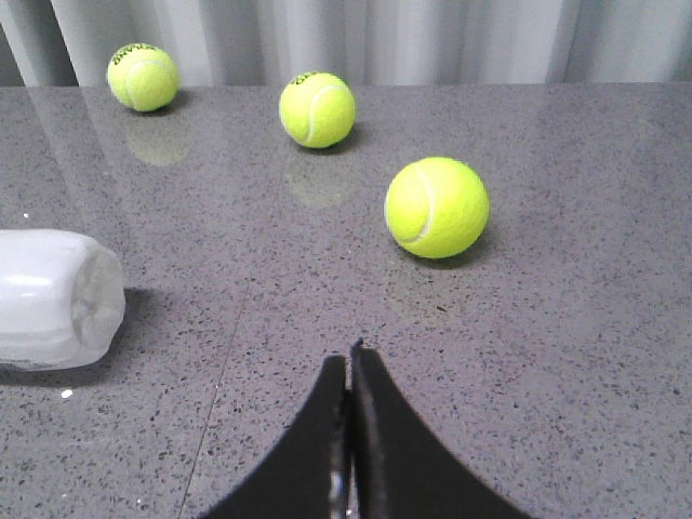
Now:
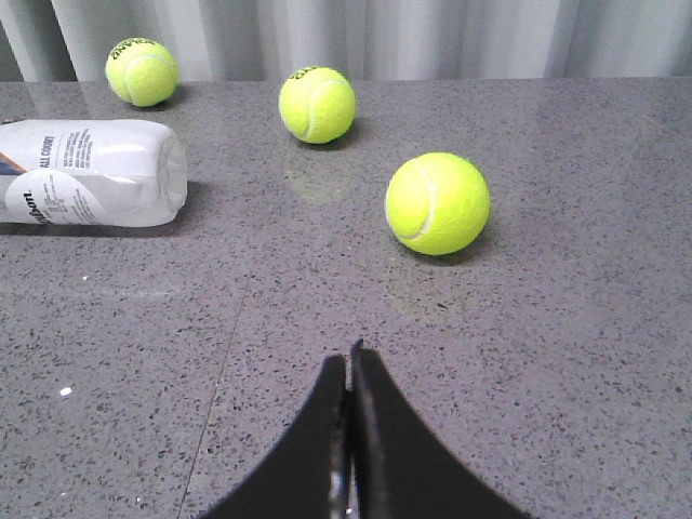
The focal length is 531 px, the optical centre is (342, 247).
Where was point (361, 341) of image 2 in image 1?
[361, 342]
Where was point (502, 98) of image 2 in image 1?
[501, 103]
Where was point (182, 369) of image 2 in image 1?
[182, 371]
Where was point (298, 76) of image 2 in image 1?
[299, 81]
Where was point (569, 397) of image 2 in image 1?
[567, 399]
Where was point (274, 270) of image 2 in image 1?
[274, 274]
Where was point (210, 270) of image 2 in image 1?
[210, 274]
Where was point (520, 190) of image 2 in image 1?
[519, 195]
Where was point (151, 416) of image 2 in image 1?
[152, 418]
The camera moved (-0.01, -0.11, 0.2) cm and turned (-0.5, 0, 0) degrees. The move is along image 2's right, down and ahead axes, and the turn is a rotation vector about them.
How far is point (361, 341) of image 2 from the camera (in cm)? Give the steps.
Match in image 1: (361, 342)
Lens distortion: small
Without the rotation = (361, 342) rotated by (0.5, 0, 0) degrees = (361, 337)
Parallax in y = 337 − 341 = -4 px, too small to triangulate
Depth ≈ 29.4 cm
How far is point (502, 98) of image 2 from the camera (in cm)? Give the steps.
Match in image 1: (501, 103)
Lens distortion: small
Without the rotation = (501, 103) rotated by (0.5, 0, 0) degrees = (501, 98)
Parallax in x = 501 − 502 = -1 px, too small to triangulate
Depth ≈ 55.9 cm
